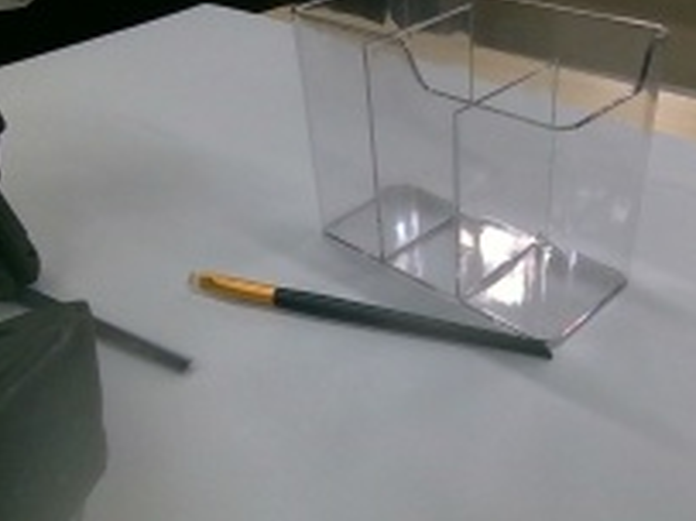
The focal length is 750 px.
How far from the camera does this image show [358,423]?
244mm

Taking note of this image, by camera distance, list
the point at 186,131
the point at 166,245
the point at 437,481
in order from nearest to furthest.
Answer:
the point at 437,481 → the point at 166,245 → the point at 186,131

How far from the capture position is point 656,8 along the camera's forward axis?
1.472 meters

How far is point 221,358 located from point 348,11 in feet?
0.484

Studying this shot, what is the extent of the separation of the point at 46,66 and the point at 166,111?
153 mm

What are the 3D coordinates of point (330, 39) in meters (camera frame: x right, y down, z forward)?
(-0.006, -0.081, 0.274)

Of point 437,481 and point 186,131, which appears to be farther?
point 186,131

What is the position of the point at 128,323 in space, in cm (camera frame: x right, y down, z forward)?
(-8.6, 2.5, 30.0)

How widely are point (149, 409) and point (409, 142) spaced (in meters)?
0.130

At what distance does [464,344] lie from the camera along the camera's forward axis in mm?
271

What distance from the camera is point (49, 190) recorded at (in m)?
0.402

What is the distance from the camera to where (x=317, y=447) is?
0.238m

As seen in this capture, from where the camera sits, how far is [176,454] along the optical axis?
241 millimetres

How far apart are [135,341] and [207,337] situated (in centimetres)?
2.8

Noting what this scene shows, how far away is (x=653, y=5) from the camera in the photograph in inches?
57.91

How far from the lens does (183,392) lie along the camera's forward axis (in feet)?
0.868

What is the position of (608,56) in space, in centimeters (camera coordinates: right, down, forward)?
(9.1, -7.1, 25.7)

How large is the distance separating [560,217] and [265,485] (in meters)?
0.125

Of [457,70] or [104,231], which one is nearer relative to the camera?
[457,70]

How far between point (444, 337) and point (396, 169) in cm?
6.5

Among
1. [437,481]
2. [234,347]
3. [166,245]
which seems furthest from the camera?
[166,245]

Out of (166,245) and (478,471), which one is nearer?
(478,471)

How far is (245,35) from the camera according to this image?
0.599 metres
